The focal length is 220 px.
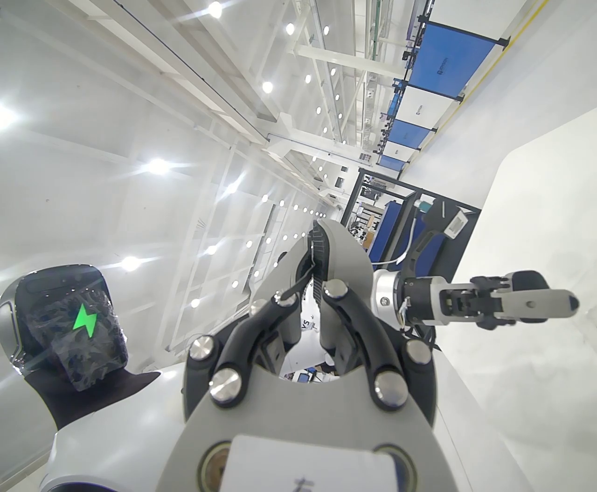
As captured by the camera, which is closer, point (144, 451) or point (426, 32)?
point (144, 451)

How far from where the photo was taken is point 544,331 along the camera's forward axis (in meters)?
0.334

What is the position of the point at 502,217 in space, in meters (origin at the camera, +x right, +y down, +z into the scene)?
(0.507, -0.050, 0.570)

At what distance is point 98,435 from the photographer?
0.827 ft

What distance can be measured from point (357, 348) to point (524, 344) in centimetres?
47.8

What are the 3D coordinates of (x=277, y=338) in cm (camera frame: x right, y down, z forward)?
(-1.1, 3.9, 8.4)

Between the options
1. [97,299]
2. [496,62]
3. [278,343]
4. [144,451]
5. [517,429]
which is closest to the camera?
[278,343]

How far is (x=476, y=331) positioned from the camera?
1.623 ft

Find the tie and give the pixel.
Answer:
[307,274]

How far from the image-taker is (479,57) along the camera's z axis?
3.094 meters

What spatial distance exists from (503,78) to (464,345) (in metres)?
3.721

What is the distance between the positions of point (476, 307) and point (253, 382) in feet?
0.810

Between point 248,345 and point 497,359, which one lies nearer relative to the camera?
point 248,345

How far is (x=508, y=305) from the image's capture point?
21.6 centimetres

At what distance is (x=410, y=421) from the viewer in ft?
0.163

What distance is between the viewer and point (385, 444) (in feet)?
0.152

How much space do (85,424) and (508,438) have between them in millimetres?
630

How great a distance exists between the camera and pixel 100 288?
40.4 centimetres
